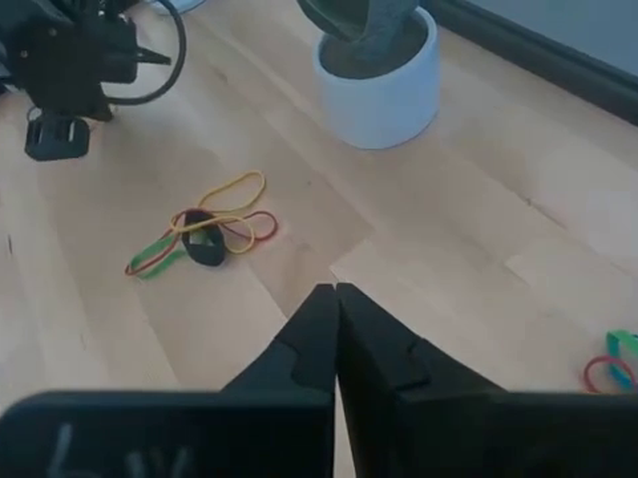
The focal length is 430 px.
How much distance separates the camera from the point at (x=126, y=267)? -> 0.375 m
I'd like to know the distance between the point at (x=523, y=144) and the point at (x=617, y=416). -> 0.349 m
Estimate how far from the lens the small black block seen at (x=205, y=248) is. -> 0.343 m
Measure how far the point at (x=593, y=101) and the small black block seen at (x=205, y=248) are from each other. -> 0.326 m
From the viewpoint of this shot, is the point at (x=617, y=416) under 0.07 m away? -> Yes
